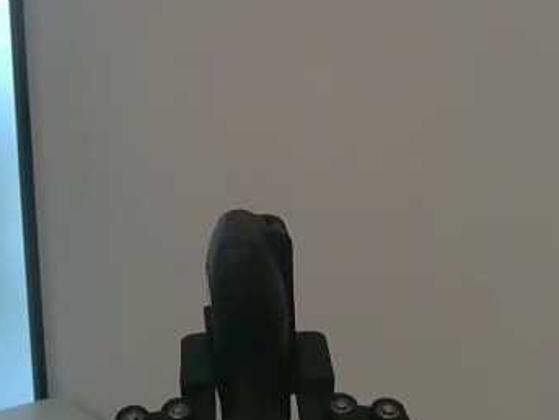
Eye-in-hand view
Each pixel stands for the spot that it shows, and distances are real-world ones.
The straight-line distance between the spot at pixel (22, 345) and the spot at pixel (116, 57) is 550 mm.
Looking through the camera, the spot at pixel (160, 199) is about 757 mm away.
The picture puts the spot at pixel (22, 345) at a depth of 1057 mm.
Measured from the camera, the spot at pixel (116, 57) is 798 mm away.
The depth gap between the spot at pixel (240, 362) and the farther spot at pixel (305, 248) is 432 mm.
